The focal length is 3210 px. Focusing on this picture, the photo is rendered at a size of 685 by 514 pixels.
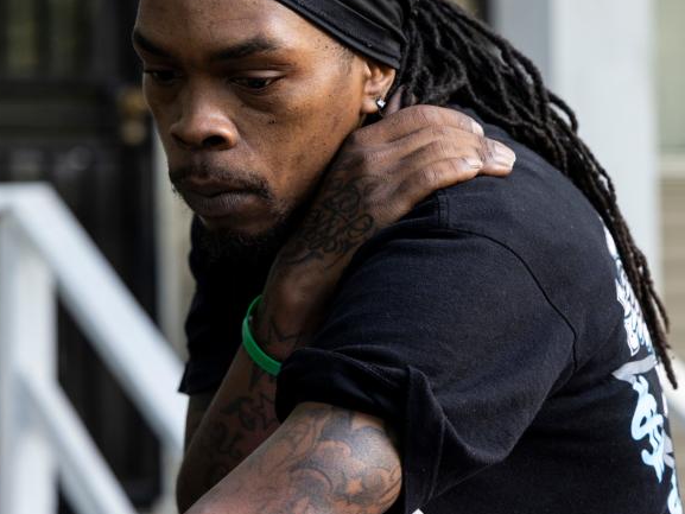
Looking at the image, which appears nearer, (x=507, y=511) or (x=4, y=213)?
(x=507, y=511)

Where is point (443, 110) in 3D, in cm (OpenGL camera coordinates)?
(11, 16, -345)

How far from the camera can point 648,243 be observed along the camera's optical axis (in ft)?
29.3

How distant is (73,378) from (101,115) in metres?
0.84

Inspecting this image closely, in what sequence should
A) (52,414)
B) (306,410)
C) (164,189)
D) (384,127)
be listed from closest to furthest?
1. (306,410)
2. (384,127)
3. (52,414)
4. (164,189)

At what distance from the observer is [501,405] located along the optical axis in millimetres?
2894

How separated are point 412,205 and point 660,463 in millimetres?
499

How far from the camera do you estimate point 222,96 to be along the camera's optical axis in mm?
3333

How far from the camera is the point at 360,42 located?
11.2ft

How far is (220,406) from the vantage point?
3.72 m

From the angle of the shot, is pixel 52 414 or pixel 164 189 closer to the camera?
pixel 52 414

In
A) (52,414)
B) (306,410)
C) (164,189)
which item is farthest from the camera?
(164,189)

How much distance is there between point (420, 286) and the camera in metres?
2.89

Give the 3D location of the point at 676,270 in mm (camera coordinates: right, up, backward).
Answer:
(1245, -49, -11986)

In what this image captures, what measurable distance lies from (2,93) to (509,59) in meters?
6.20

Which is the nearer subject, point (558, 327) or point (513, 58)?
point (558, 327)

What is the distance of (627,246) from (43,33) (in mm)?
6407

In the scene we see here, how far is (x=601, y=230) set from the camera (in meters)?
3.39

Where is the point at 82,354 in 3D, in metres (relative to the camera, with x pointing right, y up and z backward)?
(-0.83, -0.31, -10.19)

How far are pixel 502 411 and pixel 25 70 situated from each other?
24.0ft

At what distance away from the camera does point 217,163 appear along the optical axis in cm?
338

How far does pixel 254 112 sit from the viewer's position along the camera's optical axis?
3347mm
